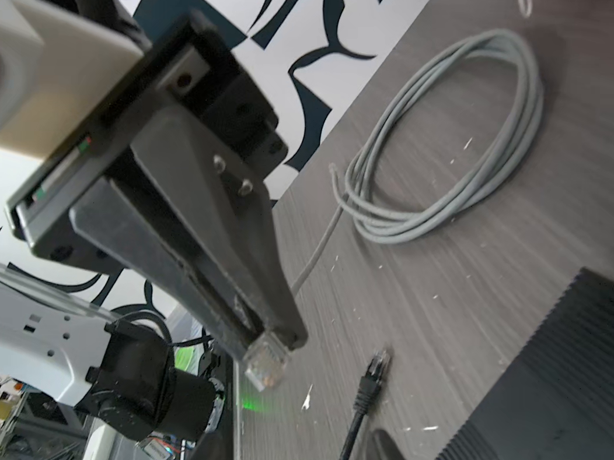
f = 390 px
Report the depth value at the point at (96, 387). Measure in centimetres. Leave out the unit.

35.3

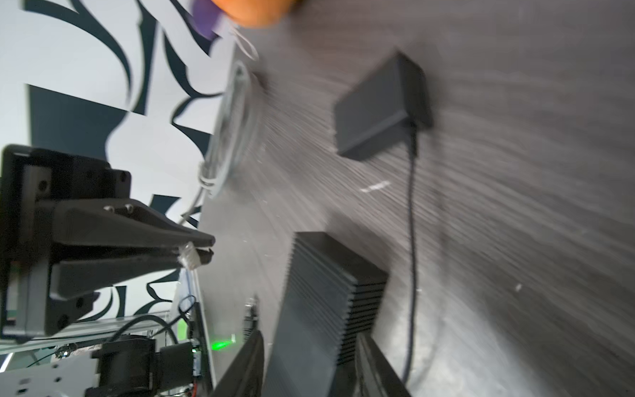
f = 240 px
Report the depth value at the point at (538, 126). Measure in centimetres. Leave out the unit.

9.7

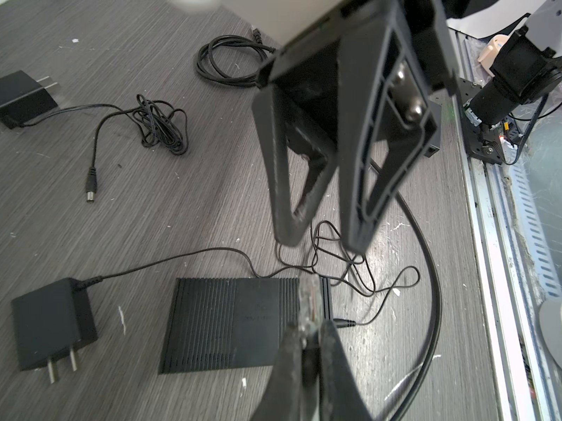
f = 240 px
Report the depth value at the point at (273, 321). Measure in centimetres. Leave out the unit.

21.3

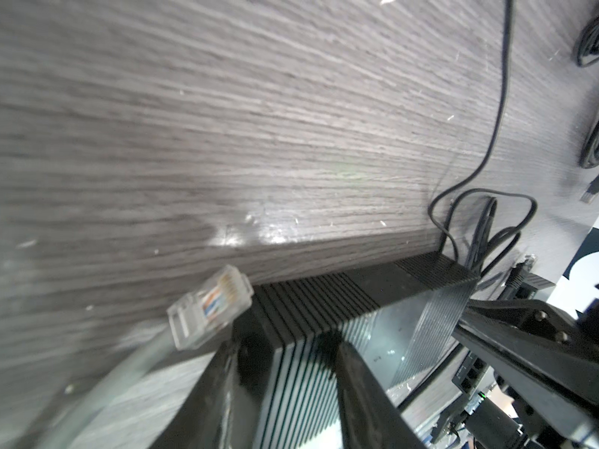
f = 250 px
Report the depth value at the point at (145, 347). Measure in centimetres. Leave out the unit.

8.2

